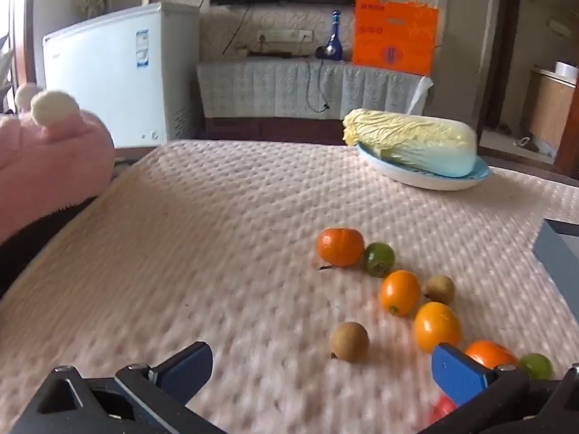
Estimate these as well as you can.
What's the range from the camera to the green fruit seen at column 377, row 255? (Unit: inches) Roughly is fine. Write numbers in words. eleven inches
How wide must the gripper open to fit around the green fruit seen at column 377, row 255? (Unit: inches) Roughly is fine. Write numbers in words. one inch
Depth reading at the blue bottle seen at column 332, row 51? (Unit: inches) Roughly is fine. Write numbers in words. sixty-four inches
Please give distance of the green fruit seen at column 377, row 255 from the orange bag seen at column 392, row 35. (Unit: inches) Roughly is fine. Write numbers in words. sixty-two inches
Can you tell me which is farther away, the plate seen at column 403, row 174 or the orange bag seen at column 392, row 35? the orange bag
